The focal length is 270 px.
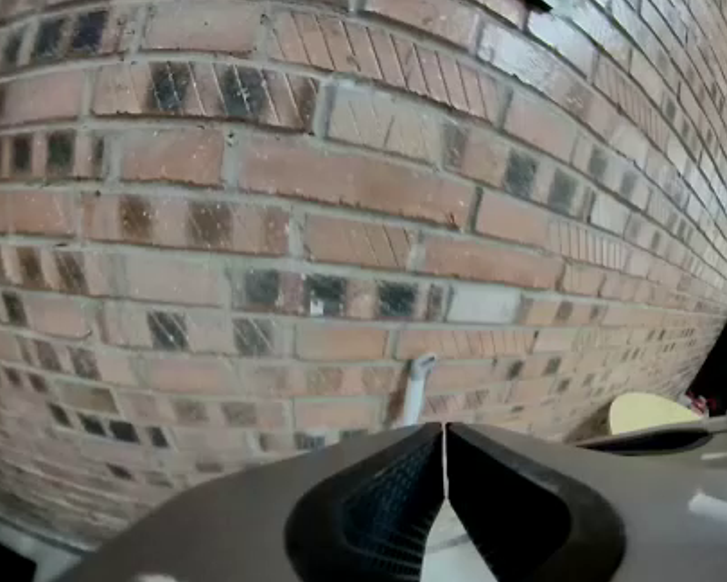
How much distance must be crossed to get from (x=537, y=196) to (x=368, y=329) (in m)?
0.270

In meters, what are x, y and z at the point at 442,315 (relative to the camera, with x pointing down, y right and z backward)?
(0.031, 0.099, -0.333)

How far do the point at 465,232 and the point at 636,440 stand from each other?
260mm

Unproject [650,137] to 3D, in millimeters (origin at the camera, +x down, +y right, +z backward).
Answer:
(-278, 457, -253)

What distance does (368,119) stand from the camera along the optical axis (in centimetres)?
23.7

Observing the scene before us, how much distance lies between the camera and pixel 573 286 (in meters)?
0.351

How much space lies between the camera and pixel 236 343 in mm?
311

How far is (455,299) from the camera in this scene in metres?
0.326

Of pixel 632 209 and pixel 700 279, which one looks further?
pixel 700 279

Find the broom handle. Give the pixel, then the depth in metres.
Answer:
[417, 388], 0.357 metres

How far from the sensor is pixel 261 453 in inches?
15.17

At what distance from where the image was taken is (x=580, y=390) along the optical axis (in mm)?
488

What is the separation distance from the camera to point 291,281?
291 millimetres

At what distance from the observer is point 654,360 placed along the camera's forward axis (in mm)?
552

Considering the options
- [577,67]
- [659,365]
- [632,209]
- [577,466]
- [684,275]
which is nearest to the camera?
[577,466]

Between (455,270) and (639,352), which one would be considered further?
(639,352)

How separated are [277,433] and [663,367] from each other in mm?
1279

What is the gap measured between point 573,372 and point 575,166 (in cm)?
43.4
